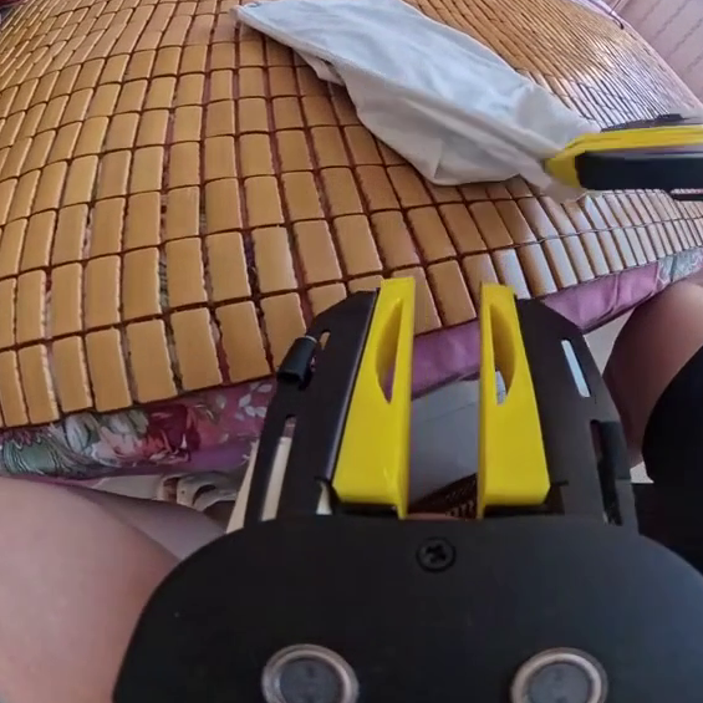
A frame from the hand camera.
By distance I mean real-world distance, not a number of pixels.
the spot at pixel (643, 259) distance from the spot at pixel (207, 146): 0.37 m
depth of the spot at pixel (325, 295): 0.19 m
straight-line distance the spot at pixel (331, 372) to the spot at pixel (159, 117): 0.23 m
distant one of the spot at pixel (331, 372), the spot at pixel (159, 117): the spot at pixel (159, 117)
range the spot at pixel (220, 416) to the spot at pixel (439, 243): 0.16 m
more distant of the spot at pixel (643, 259) / the spot at pixel (439, 243): the spot at pixel (643, 259)
the spot at pixel (220, 416) camera depth: 0.19 m
